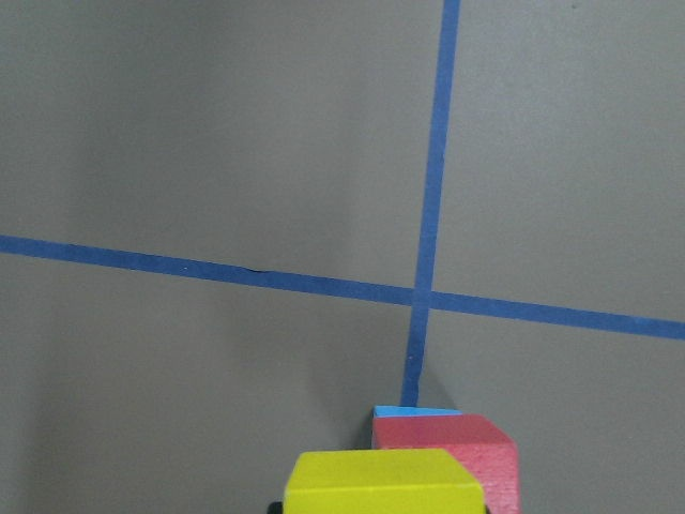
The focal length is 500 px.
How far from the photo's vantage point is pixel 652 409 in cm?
28.0

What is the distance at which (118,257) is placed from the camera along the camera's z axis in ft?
0.944

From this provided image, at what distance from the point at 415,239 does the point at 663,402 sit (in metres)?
0.167

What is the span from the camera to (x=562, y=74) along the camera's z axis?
0.967 feet

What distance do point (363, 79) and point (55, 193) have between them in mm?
193

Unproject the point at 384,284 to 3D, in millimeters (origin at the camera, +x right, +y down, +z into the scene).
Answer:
(24, 15, 286)

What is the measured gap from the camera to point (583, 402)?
11.04 inches

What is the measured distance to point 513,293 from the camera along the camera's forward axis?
0.936ft

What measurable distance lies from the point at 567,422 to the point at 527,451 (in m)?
0.028

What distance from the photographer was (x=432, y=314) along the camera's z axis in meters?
0.285

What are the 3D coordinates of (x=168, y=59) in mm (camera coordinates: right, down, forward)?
(-104, -120, 297)

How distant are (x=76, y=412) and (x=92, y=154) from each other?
5.87 inches

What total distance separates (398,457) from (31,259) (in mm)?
242

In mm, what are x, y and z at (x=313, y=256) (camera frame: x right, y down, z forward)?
(-17, -2, 288)

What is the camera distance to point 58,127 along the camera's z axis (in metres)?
0.294

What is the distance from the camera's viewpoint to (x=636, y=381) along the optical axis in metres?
0.281

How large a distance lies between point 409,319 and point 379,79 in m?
0.143

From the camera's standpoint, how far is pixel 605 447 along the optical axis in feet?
0.914
